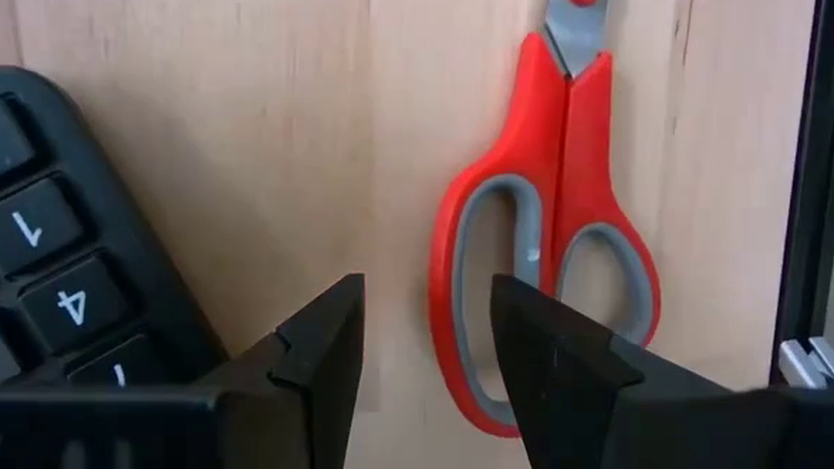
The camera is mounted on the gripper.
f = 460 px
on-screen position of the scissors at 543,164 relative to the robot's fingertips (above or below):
above
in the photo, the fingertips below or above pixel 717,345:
above
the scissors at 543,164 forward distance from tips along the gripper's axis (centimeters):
3
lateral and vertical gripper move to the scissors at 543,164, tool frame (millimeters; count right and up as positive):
31, 26
